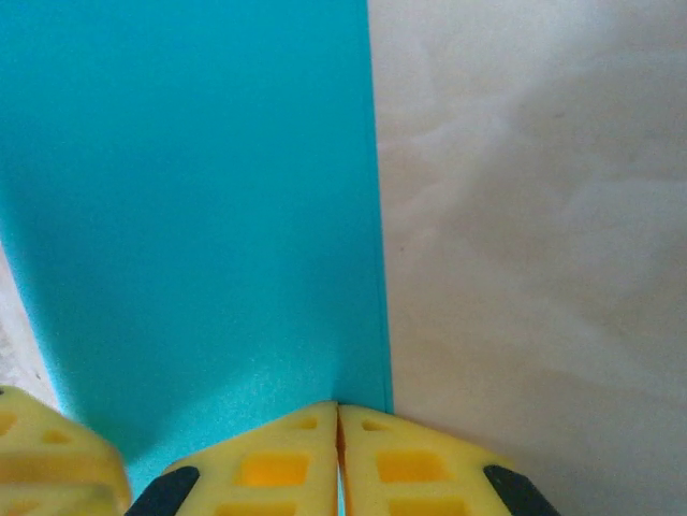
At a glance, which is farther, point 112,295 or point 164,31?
point 112,295

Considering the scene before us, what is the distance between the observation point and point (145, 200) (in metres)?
0.087

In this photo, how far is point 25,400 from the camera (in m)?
0.093

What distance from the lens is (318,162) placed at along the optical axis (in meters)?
0.070

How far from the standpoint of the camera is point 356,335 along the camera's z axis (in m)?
0.079

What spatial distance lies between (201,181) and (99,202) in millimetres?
28

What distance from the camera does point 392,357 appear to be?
0.078 m

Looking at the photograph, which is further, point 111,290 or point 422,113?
point 111,290

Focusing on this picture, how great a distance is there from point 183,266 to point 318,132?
0.043 meters

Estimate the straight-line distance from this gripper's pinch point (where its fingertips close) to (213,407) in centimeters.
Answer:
3.3

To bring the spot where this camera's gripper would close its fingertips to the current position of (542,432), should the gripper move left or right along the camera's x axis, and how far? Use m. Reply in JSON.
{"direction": "right", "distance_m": 0.031}

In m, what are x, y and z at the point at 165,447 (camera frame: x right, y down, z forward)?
(-0.047, 0.049, 0.111)

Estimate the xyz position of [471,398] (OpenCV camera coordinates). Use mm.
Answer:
(22, 23, 71)

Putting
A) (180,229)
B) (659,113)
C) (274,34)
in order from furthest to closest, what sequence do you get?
(180,229), (274,34), (659,113)

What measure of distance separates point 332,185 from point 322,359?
1.38 inches

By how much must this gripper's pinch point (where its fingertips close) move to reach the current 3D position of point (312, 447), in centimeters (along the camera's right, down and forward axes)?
(-0.6, -0.5, -2.4)

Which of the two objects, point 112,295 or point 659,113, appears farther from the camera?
point 112,295

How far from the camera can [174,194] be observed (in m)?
0.084

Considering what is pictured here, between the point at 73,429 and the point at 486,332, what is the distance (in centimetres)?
8.6

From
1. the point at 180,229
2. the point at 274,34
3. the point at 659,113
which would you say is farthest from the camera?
the point at 180,229

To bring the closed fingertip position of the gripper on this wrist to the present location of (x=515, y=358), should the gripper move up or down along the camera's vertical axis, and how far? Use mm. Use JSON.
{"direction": "up", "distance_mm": 21}

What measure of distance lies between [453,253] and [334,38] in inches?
1.46

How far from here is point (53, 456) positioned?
0.258 ft

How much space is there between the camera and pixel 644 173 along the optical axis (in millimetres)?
48

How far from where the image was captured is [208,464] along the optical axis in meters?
0.064

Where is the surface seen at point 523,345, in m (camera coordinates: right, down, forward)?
(0.027, 0.012, 0.063)
